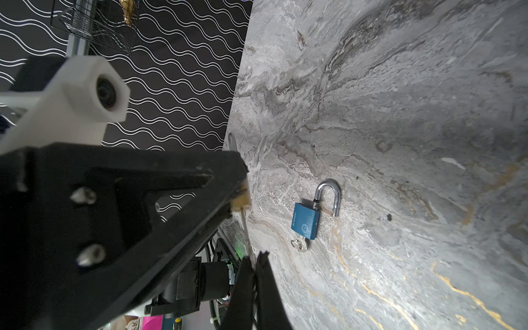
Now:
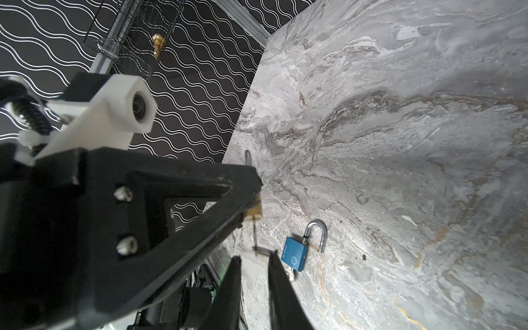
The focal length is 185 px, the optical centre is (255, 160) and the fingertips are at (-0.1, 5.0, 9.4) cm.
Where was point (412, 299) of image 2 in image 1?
[459, 264]
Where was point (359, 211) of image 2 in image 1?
[380, 162]
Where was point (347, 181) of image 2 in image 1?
[362, 128]
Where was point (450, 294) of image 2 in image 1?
[521, 257]
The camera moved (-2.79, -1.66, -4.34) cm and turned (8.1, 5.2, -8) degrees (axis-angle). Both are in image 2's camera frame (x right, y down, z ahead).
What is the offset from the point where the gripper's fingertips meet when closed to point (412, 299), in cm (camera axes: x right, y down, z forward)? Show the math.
Match in image 1: (459, 264)
Lens distortion: small, but non-square pixels can throw off triangulation
Depth by eye ≈ 17.2 cm
Right of the camera ≈ 14.7 cm
Down from the camera ≈ 12.1 cm
Offset = (right, down, depth) - fingertips = (14.7, 12.1, 17.2) - (-0.1, 5.0, 9.4) = (14.8, 7.1, 7.8) cm
Is that point where the fingertips would close? no
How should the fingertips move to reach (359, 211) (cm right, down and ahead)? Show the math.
Match in image 1: (380, 162)
Lens distortion: small
Corrected for the turn = (380, 162) rotated by (-8.1, -5.2, 8) degrees = (356, 203)
Parallax in y = 203 - 211 = -8 px, too small to triangulate
Depth by eye ≈ 23.4 cm
Right of the camera ≈ 13.3 cm
Down from the camera ≈ 6.1 cm
Offset = (right, down, depth) - fingertips = (13.3, 6.1, 23.4) - (-0.1, 5.0, 9.4) = (13.4, 1.1, 14.0) cm
Is that point where the fingertips would close? no
